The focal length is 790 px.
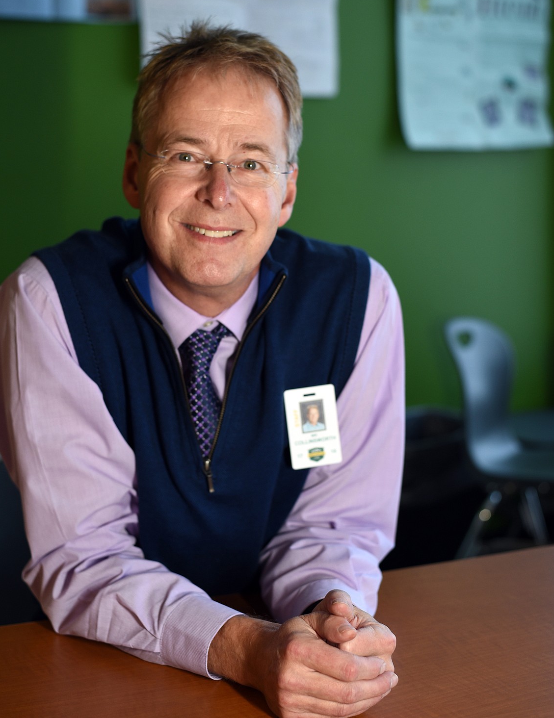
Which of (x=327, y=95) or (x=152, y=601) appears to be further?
(x=327, y=95)

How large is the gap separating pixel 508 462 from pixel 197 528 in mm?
1833

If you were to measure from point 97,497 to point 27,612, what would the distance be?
336mm

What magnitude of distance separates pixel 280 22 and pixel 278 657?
8.40 feet

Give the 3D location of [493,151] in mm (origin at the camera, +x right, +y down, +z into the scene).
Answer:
(954, -911, 3457)

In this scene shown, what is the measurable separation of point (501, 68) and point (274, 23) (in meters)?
1.09

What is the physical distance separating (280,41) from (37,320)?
207 centimetres

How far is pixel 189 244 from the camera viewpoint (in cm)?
133

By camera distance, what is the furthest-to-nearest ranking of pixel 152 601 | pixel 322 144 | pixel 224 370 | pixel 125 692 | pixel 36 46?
1. pixel 322 144
2. pixel 36 46
3. pixel 224 370
4. pixel 152 601
5. pixel 125 692

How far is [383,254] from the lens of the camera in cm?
331

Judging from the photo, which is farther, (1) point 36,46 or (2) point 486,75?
(2) point 486,75

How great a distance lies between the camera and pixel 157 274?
4.75 ft

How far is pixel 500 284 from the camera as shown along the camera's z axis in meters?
3.56

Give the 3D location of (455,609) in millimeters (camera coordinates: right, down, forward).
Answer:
(266, 374, 1174)

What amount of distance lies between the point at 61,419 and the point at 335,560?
19.1 inches

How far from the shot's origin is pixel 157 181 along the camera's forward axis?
136cm

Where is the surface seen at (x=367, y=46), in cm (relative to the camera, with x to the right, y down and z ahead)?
(36, -125, 314)

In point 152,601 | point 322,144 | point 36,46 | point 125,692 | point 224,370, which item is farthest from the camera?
point 322,144

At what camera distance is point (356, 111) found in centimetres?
316

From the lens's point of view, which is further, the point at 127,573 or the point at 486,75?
the point at 486,75

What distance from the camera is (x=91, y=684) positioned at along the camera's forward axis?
3.22ft

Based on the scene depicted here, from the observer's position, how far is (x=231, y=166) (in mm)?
1343

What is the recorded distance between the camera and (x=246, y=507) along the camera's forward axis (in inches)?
53.8
